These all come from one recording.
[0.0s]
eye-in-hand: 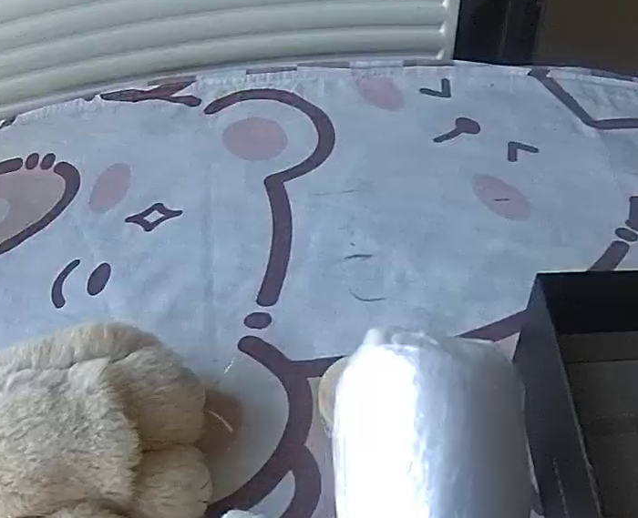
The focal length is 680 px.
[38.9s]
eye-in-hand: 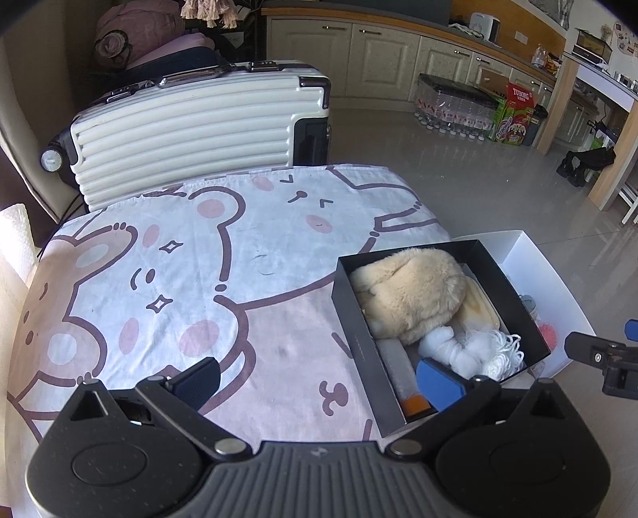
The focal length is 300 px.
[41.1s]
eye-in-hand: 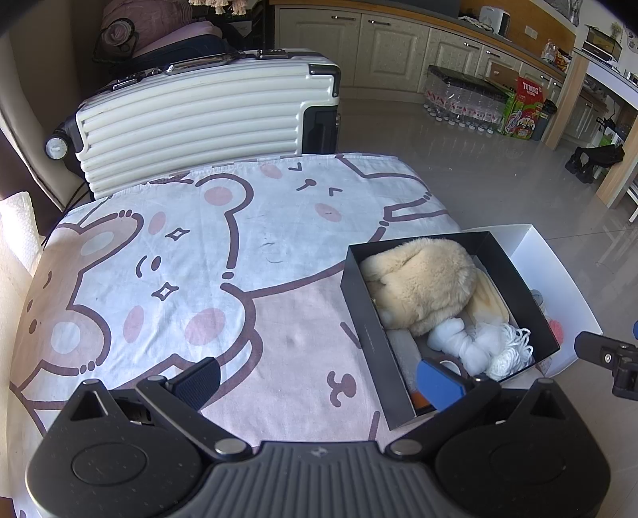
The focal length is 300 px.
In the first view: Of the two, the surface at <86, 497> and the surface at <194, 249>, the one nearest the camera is the surface at <86, 497>.
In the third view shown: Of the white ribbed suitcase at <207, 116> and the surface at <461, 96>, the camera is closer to the white ribbed suitcase at <207, 116>.
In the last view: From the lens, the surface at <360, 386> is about 28.2 centimeters away.
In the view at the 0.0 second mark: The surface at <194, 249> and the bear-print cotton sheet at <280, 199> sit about 6.5 centimeters from each other.
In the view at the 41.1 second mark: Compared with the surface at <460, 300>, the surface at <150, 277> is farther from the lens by 5.2 centimeters.
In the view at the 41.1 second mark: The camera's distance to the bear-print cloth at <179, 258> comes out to 36.3 centimeters.
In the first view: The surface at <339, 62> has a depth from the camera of 52.1 centimeters.
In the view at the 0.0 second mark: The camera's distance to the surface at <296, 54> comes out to 53.7 centimeters.
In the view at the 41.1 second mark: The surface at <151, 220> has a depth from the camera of 40.4 centimeters.
